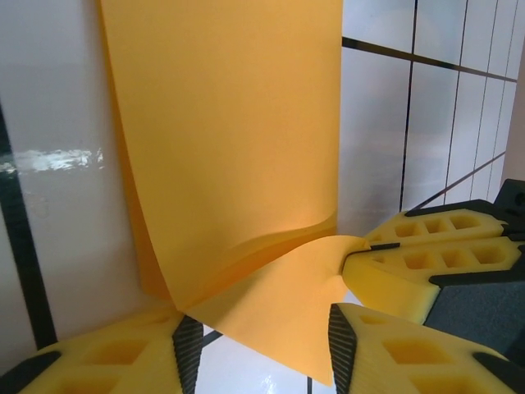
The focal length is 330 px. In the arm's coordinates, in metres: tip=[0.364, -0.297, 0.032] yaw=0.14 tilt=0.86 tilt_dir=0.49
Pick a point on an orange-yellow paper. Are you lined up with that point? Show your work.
Orange-yellow paper: at (226, 84)
Spot straight below the gripper: (236, 302)
Offset right in the image ≈ 0.003 m
Offset up in the image ≈ 0.067 m
Image right, in the arm's axes = (cos(yaw), sin(yaw)) = (cos(0.14), sin(0.14)) = (0.990, 0.140)
Image up, in the arm's axes = (-sin(yaw), cos(yaw)) = (-0.140, 0.990)
Move = offset right * image right + offset up * image up = 0.003 * (0.990, 0.140) + 0.067 * (-0.140, 0.990) = (-0.006, 0.067) m
Target = tip + move = (0.364, -0.297) + (-0.006, 0.067) = (0.358, -0.230) m
Distance to move = sqrt((-0.006)^2 + 0.067^2) = 0.067 m
Lined up (within 0.02 m)? 0.067 >= 0.02, so no
